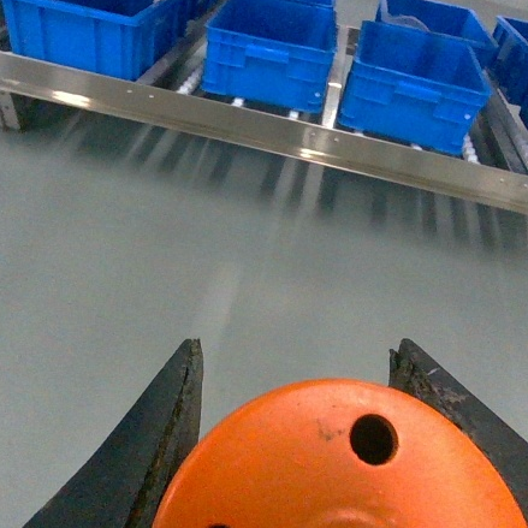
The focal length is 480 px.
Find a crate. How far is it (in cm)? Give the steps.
Position in the image: (417, 89)
Endpoints: (351, 70), (484, 105)
Size in the image = √((484 − 351)² + (105 − 70)²) = 138 px
True size ≈ 32.4 cm
Depth = focal length × true size / size in the image = 480 × 32.4 / 138 = 112.7 cm
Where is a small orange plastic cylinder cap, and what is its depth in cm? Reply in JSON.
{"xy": [327, 452], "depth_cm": 6.3}
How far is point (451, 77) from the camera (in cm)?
148.3
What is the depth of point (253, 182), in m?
1.584
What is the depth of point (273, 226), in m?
1.455
